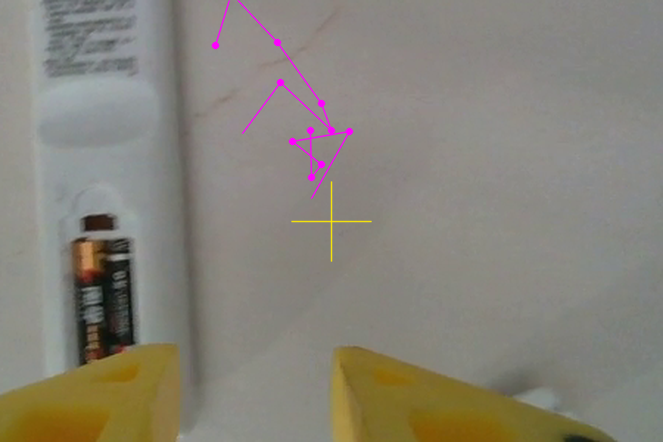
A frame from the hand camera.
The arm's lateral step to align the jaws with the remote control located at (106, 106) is 4.8 cm to the left.
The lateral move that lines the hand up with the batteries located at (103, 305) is 4.8 cm to the left.
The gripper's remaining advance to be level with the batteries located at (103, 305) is 7.6 cm.
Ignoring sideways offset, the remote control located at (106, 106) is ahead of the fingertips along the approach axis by 10.6 cm.
